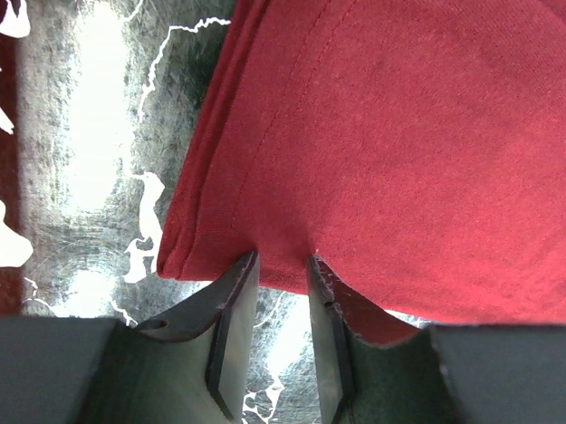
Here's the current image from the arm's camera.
Question: Check: the surface at (427, 262) nearer than 30 cm to camera? Reply YES or NO.
Answer: YES

Question: does the surface at (335, 116) sit closer to the lens than the surface at (140, 69) does
Reply YES or NO.
Answer: NO

Question: Find the distance between the surface at (119, 88) and the camera. Reply in plain English.
Answer: I'd estimate 10.7 cm.

Question: Range to the surface at (39, 130)? Reply in plain English.
Answer: 10.9 cm, roughly.

Question: Guess how far the surface at (417, 227) is from the lens. Reply in plain English.
Answer: Looks like 16.4 cm.

Question: Estimate the true distance between the surface at (119, 88) and the surface at (390, 298). Reply in plain English.
Answer: That's roughly 15.7 cm.

